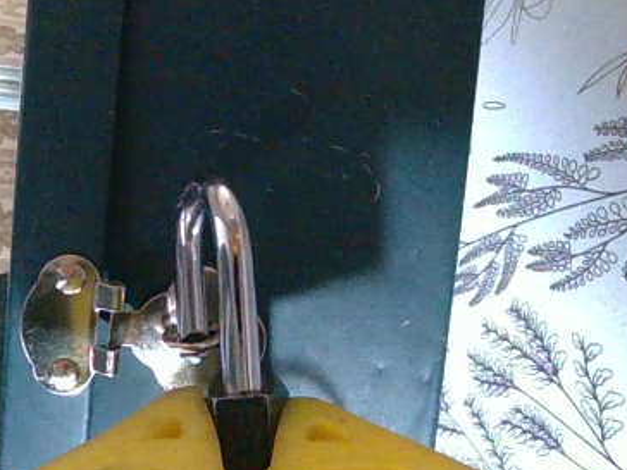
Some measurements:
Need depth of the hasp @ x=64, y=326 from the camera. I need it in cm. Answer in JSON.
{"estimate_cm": 10.5}
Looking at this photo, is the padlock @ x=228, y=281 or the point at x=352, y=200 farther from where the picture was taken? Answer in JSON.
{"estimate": "point at x=352, y=200"}
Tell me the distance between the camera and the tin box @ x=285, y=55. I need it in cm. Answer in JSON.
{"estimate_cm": 10.9}
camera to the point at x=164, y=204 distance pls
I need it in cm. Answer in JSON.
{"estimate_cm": 11.0}
